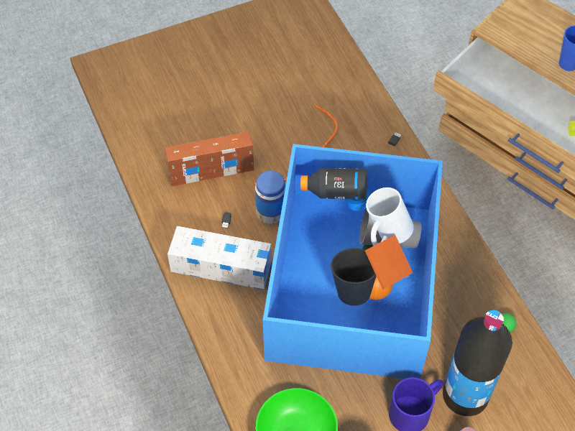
> real length of the box located at x=210, y=159?
0.18 meters
> how wide the bottle located at x=337, y=183 is?
0.06 meters
> The jar located at x=269, y=196 width?
0.06 meters
> Tell me how far it is between the jar located at x=269, y=196 and the box located at x=210, y=159.
0.18 meters
